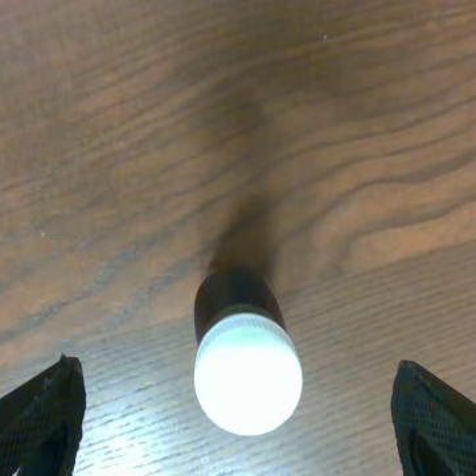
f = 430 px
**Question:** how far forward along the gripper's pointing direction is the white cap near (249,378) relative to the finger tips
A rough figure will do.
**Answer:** 21 mm

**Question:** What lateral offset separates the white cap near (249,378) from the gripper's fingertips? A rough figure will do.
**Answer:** Right: 3 mm

